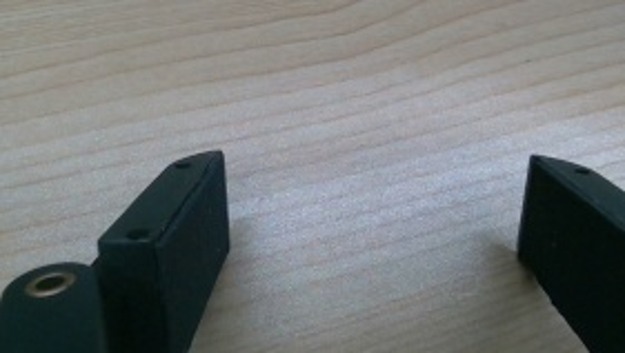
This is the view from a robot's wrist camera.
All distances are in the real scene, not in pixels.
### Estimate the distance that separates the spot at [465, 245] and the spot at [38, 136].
106 mm

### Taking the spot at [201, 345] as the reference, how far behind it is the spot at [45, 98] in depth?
28 mm

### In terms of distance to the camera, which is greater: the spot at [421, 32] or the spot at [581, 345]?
the spot at [421, 32]

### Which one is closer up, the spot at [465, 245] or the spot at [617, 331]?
the spot at [617, 331]

